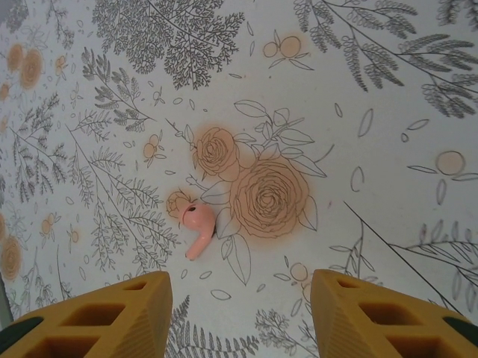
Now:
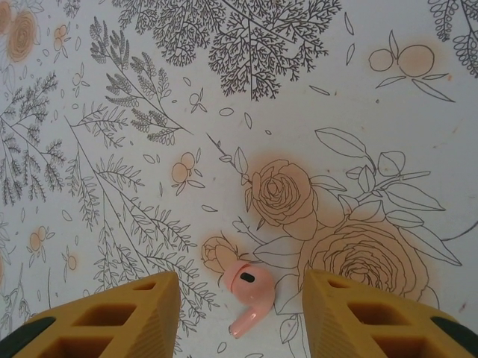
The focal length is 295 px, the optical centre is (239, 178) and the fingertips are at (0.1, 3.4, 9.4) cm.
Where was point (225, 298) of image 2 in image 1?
[184, 235]
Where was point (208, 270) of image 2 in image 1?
[172, 218]
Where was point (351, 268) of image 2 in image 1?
[262, 194]
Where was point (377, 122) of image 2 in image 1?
[271, 91]
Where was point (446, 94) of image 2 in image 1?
[308, 65]
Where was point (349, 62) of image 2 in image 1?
[251, 54]
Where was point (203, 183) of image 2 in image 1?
[165, 154]
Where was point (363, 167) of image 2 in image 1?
[264, 122]
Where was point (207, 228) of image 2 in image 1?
[169, 187]
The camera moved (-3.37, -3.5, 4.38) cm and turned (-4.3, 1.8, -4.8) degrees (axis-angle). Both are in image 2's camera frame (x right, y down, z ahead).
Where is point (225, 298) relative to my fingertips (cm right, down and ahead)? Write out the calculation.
In image 1: (184, 235)
Lens distortion: small
Without the rotation = (184, 235) rotated by (4.3, -1.8, 4.8) degrees = (171, 207)
Disparity in y = 207 - 298 = -91 px
Pixels from centre = 207 - 178 = 29 px
Depth = (focal length · move down - pixels from centre · move ahead) / disparity = (295 · (-3.5) - 29 · 4.38) / (-91) = (-1032.5 - 127.02) / (-91) = -1159.52 / (-91) = 12.7 cm
Right of the camera = (x - centre x) · depth / focal length = (225 - 239) · 12.7 / 295 = -0.6 cm
Down from the camera = (y - centre y) · depth / focal length = (298 - 178) · 12.7 / 295 = 5.2 cm
From the fingertips = (right, down, depth) - fingertips = (-0.6, 5.2, 12.7) - (0.1, 3.4, 9.4) = (-0.7, 1.8, 3.3) cm
Would the fingertips close on that exact spot? no
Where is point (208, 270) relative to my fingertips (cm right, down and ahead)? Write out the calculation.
In image 1: (172, 218)
Lens distortion: small
Without the rotation = (172, 218) rotated by (4.3, -1.8, 4.8) degrees = (160, 190)
Disparity in y = 190 - 270 = -80 px
Pixels from centre = 190 - 178 = 12 px
Depth = (focal length · move down - pixels from centre · move ahead) / disparity = (295 · (-3.5) - 12 · 4.38) / (-80) = (-1032.5 - 52.56) / (-80) = -1085.06 / (-80) = 13.6 cm
Right of the camera = (x - centre x) · depth / focal length = (208 - 239) · 13.6 / 295 = -1.4 cm
Down from the camera = (y - centre y) · depth / focal length = (270 - 178) · 13.6 / 295 = 4.2 cm
From the fingertips = (right, down, depth) - fingertips = (-1.4, 4.2, 13.6) - (0.1, 3.4, 9.4) = (-1.5, 0.8, 4.2) cm
Would the fingertips close on that exact spot? no
